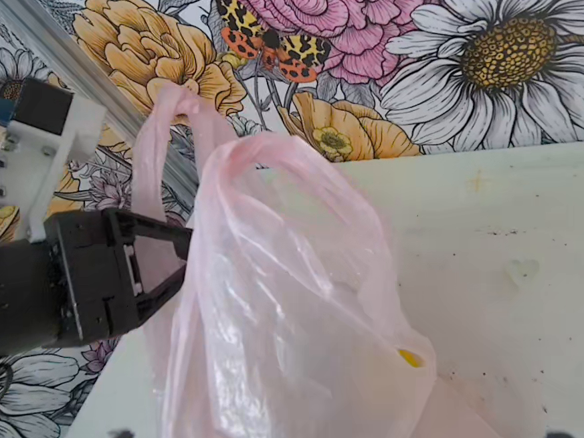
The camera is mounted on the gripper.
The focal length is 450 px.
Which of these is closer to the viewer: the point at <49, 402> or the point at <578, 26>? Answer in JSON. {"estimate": "point at <578, 26>"}
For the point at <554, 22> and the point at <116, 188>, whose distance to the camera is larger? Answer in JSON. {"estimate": "point at <116, 188>"}
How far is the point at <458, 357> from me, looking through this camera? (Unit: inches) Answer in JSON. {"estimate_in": 17.4}
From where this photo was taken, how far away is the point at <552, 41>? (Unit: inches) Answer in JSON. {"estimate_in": 17.1}
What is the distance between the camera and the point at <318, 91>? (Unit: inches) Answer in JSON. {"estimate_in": 24.5}
